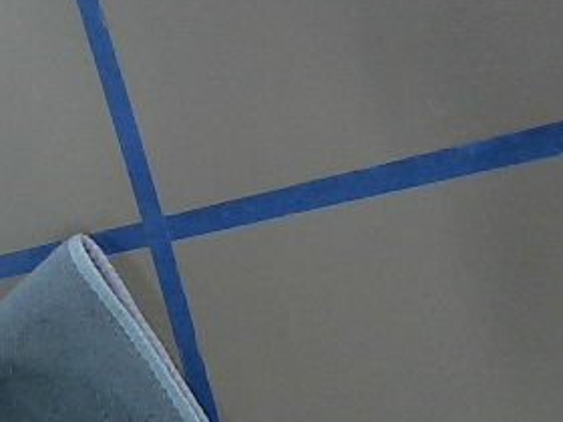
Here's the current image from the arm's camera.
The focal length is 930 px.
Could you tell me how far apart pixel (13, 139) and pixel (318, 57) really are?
Approx. 13.8 cm
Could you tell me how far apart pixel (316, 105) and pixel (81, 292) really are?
Approx. 12.6 cm
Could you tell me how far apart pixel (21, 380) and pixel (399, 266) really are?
Approx. 17.3 cm
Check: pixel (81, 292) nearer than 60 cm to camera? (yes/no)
Yes
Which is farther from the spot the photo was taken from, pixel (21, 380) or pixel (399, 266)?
Pixel (21, 380)
